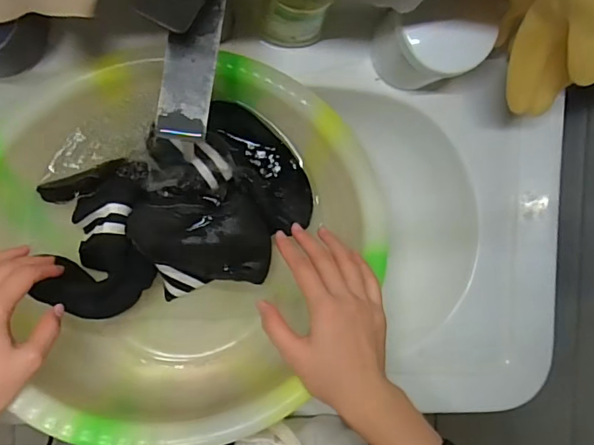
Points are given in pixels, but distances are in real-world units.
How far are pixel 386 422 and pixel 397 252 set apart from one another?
0.276m

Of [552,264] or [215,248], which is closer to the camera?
[215,248]

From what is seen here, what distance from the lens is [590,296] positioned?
883mm

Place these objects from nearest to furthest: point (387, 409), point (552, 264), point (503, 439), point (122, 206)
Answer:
point (387, 409) → point (122, 206) → point (552, 264) → point (503, 439)

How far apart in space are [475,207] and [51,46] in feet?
1.630

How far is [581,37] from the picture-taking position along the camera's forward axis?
369mm

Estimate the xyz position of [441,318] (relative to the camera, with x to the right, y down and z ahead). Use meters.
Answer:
(0.170, 0.114, 0.579)

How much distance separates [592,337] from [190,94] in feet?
2.737

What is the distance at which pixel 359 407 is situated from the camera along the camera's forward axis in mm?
377

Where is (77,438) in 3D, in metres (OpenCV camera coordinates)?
(-0.170, 0.168, 0.372)

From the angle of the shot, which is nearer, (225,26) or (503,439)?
(225,26)

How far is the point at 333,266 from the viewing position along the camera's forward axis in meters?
0.421

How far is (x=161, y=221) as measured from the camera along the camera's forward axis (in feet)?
1.597

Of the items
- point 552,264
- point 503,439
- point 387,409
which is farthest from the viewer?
point 503,439

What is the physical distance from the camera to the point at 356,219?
0.489m

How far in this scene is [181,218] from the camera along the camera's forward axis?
489mm

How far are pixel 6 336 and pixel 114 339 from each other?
0.495ft

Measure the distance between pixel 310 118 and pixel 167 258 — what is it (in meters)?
0.206

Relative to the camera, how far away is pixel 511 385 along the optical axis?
57.1cm

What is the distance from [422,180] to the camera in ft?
1.996

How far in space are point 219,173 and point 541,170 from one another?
36.5 centimetres

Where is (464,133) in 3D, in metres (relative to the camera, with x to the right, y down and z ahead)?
(0.192, -0.102, 0.571)

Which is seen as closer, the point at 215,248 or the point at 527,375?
the point at 215,248
